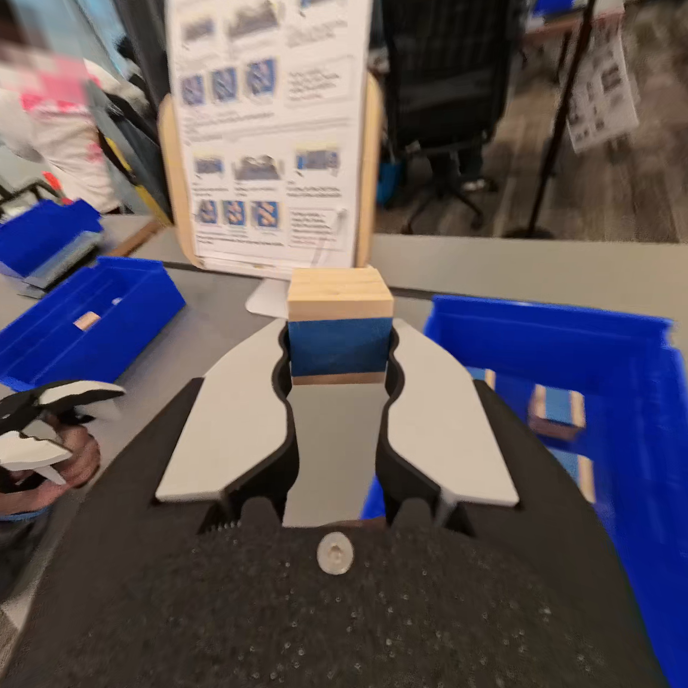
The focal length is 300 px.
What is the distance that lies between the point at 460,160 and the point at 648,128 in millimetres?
1311

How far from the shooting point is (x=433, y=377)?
0.307ft

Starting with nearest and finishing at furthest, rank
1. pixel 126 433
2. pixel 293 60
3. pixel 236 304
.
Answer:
pixel 293 60 < pixel 126 433 < pixel 236 304

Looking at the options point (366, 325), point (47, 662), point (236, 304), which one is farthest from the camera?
point (236, 304)

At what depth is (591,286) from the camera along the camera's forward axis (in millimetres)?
449

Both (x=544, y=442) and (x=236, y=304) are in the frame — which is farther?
(x=236, y=304)

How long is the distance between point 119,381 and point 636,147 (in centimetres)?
289.9

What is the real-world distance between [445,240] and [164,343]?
0.58m

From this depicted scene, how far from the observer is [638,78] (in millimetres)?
2565

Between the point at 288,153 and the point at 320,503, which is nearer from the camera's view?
the point at 320,503

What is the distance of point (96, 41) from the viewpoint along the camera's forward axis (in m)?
4.08

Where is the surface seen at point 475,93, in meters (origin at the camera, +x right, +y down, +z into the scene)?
(0.591, -1.133, 1.384)

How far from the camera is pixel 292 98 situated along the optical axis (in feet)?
1.11

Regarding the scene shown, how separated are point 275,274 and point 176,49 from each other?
31.6 centimetres

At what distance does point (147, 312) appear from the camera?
0.56 m

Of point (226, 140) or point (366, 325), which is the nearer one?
point (366, 325)

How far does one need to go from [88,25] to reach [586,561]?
682.5 cm

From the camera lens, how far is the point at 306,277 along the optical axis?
0.13 meters

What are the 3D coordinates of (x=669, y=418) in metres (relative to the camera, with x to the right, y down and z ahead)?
(0.260, 0.060, 0.246)

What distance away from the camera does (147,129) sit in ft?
3.72

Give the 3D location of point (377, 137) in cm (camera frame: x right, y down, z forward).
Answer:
(3.4, -21.6, 31.8)

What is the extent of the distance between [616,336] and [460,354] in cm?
15.4

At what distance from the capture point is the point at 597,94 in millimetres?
1591
